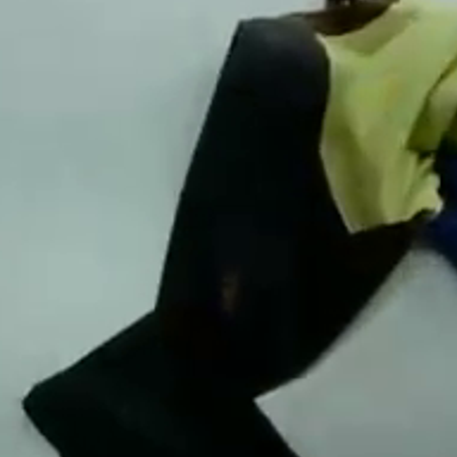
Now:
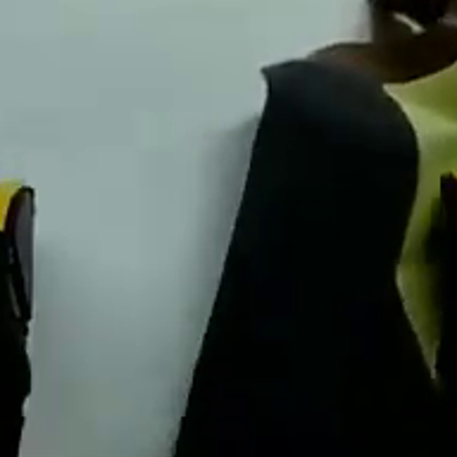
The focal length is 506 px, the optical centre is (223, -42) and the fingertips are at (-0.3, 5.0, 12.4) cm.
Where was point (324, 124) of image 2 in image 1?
[266, 57]
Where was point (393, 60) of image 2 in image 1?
[334, 23]
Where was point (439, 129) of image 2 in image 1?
[346, 62]
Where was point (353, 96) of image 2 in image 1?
[292, 37]
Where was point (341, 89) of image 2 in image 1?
[284, 33]
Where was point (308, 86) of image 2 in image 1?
[262, 33]
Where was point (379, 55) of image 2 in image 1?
[326, 20]
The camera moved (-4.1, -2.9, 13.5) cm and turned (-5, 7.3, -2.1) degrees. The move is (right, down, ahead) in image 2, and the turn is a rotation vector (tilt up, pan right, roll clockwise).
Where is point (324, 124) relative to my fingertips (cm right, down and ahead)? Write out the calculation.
Match in image 1: (266, 57)
Lens distortion: noticeable, but triangulation still works here
Corrected for the turn = (266, 57) rotated by (5, -7.3, 2.1) degrees = (198, 12)
Disparity in x = 198 - 324 = -126 px
Pixels from centre = 198 - 223 = -25 px
Depth = (focal length · move right - pixels from centre · move ahead) / disparity = (506 · (-4.1) - (-25) · 13.5) / (-126) = (-2074.6 - (-337.5)) / (-126) = -1737.1 / (-126) = 13.8 cm
Right of the camera ≈ 2.9 cm
Down from the camera ≈ 4.7 cm
Offset = (right, down, depth) - fingertips = (2.9, 4.7, 13.8) - (-0.3, 5.0, 12.4) = (3.2, -0.3, 1.4) cm
Between the fingers? maybe
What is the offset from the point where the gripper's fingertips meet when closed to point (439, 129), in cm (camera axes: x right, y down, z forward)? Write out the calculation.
Match in image 1: (346, 62)
Lens distortion: too large to triangulate
Estimated depth ≈ 16.2 cm
Right of the camera ≈ 7.7 cm
Down from the camera ≈ 6.1 cm
Offset = (right, down, depth) - fingertips = (7.7, 6.1, 16.2) - (-0.3, 5.0, 12.4) = (8.0, 1.1, 3.8) cm
Between the fingers? no
